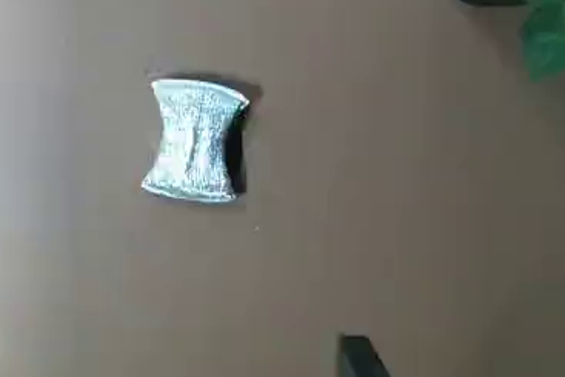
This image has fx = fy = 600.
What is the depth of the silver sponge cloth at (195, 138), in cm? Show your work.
Physical size: about 12.3 cm
Edges: (189, 201), (202, 80)
Size in the image = sqrt((202 - 189)^2 + (201 - 80)^2) = 122 px
Distance = focal length * physical size / size in the image = 600 * 12.3 / 122 = 60.5 cm
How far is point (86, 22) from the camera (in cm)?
58.9
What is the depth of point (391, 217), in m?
0.614
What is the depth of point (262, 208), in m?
0.617
